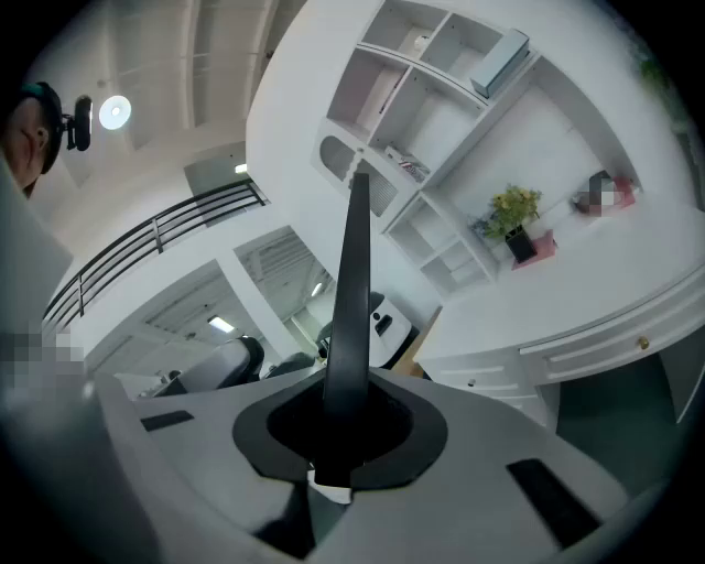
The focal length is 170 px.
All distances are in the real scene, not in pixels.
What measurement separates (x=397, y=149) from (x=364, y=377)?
37.44 inches

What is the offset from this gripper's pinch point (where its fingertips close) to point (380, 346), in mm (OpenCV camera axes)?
(189, 350, 883)

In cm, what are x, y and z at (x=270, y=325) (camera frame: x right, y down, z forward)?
(-78.9, 42.7, 150.4)

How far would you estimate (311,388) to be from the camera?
0.081 m

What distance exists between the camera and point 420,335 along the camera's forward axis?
91.9cm

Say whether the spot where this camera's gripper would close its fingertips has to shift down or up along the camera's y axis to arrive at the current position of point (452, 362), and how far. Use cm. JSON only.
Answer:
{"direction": "down", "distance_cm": 22.1}

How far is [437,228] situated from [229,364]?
3.363 feet

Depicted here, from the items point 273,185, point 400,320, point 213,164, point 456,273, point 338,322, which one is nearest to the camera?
point 338,322

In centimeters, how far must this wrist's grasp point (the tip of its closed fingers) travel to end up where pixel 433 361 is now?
58.6

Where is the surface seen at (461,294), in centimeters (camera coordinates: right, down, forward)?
(55.6, 6.5, 75.5)

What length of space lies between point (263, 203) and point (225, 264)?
3.958ft

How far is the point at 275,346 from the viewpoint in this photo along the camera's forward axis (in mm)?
1441

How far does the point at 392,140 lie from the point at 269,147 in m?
1.659

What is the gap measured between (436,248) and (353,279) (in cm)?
99.3

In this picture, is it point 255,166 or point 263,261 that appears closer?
point 255,166

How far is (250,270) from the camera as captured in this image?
252.0 centimetres

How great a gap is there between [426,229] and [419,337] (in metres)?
0.638

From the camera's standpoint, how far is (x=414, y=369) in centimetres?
70.0

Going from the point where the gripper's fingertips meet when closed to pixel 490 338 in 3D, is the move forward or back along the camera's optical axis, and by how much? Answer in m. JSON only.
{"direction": "forward", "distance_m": 0.271}

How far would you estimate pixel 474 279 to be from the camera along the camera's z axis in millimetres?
769

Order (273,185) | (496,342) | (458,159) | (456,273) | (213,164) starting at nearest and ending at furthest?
(496,342), (458,159), (456,273), (273,185), (213,164)

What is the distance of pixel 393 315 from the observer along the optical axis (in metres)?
1.126

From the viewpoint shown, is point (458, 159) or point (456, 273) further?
point (456, 273)

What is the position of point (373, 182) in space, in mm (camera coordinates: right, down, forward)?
(107, -473, 719)

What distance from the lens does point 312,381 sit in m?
0.085

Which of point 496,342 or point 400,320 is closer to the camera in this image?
point 496,342

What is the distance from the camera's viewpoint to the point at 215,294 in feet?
7.888
